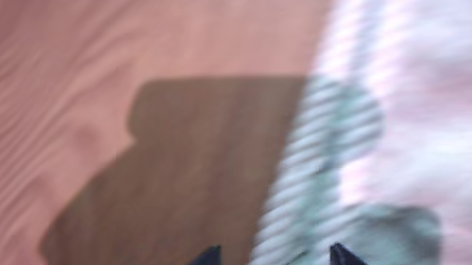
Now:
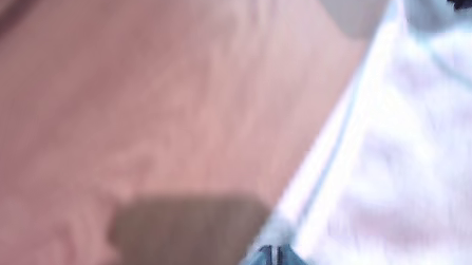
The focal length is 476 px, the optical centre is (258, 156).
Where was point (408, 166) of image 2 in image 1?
out of view
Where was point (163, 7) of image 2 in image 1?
out of view
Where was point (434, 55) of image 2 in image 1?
out of view
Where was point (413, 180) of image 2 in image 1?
out of view
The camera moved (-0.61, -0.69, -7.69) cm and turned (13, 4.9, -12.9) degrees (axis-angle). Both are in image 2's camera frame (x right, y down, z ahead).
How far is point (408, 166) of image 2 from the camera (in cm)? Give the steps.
In image 1: out of view, so can't triangulate
Estimated depth ≈ 26.2 cm
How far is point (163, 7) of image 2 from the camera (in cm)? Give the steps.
In image 1: out of view, so can't triangulate
Estimated depth ≈ 31.9 cm
